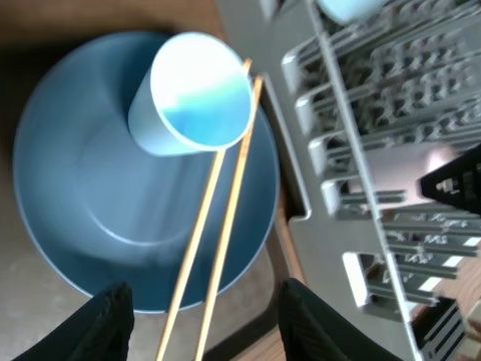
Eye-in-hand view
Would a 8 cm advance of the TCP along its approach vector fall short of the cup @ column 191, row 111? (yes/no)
Yes.
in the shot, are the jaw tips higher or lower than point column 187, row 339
The jaw tips are higher in the shot.
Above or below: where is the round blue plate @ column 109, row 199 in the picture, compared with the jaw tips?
The round blue plate @ column 109, row 199 appears above the jaw tips in the picture.
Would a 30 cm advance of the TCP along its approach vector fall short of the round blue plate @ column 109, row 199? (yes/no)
No.
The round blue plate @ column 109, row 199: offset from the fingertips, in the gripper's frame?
Shift 72 mm left, 54 mm down and 154 mm forward.
